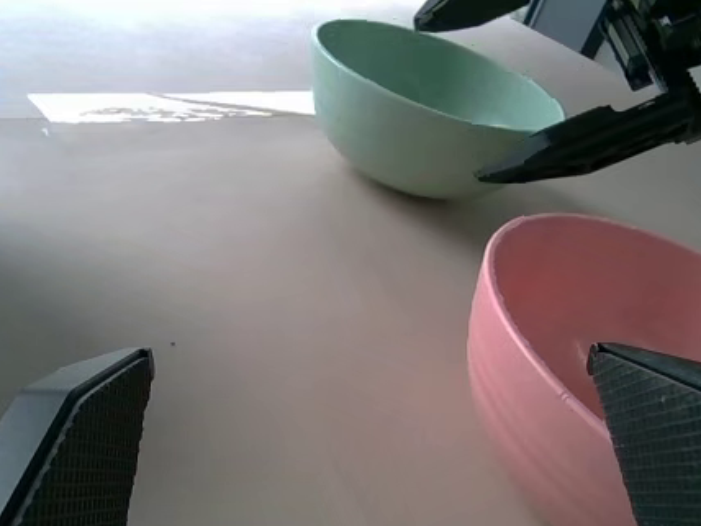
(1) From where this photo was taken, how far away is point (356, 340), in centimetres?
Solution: It's about 23.0 cm away.
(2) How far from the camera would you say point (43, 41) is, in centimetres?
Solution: About 38.1 cm from the camera.
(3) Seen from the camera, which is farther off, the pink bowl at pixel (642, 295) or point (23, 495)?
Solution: The pink bowl at pixel (642, 295) sits farther back.
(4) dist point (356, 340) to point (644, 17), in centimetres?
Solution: It's about 15.7 cm.
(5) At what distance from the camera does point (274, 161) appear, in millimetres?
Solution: Estimated at 332 mm.
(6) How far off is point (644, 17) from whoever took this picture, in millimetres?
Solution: Roughly 246 mm from the viewpoint.
